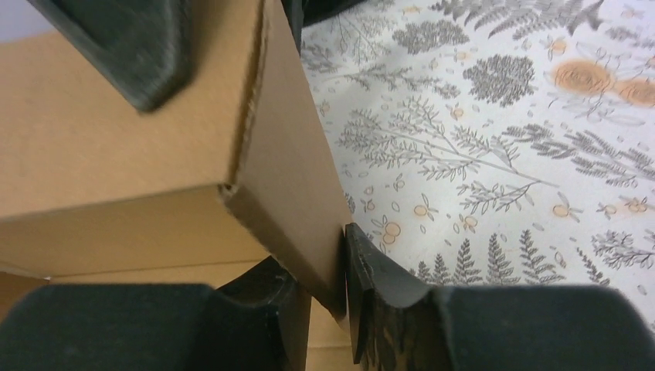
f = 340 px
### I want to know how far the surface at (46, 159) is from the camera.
6.9 cm

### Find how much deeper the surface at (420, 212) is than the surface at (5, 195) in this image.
16.9 cm

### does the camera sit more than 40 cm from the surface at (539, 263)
no

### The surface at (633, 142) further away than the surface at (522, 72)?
no

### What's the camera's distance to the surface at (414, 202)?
24.1 cm

